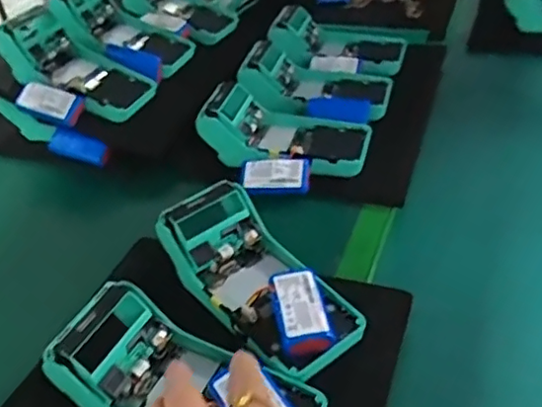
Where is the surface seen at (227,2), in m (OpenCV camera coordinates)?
(-0.069, -0.320, 0.934)

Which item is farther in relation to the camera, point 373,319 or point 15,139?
point 15,139

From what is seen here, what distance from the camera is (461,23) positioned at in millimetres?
1075

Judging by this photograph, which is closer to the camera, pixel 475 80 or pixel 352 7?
pixel 475 80

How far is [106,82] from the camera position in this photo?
66.9 cm

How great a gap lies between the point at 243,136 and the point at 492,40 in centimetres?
65.5

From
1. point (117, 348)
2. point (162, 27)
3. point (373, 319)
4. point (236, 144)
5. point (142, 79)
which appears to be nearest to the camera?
point (117, 348)

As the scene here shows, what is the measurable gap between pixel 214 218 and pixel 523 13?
608 mm

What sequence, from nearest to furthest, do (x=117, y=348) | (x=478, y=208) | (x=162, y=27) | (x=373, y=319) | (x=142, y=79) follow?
(x=117, y=348) < (x=373, y=319) < (x=142, y=79) < (x=162, y=27) < (x=478, y=208)

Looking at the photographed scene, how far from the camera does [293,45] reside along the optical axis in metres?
0.759

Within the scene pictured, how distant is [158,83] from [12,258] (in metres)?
0.252

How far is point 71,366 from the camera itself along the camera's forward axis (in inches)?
14.29

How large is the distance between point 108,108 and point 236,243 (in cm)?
25.3

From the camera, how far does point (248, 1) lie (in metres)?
0.982

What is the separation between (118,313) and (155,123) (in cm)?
30.3

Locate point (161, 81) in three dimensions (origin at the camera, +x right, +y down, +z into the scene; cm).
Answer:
(-12.9, -14.4, 69.0)

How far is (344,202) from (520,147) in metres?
0.380

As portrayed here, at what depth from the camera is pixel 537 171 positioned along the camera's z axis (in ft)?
2.735

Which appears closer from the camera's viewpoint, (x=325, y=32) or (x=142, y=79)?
(x=142, y=79)

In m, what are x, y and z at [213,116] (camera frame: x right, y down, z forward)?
(-0.057, -0.087, 0.587)

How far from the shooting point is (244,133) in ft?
1.983

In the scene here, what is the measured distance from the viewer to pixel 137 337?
40.0 centimetres

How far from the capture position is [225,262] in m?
0.490
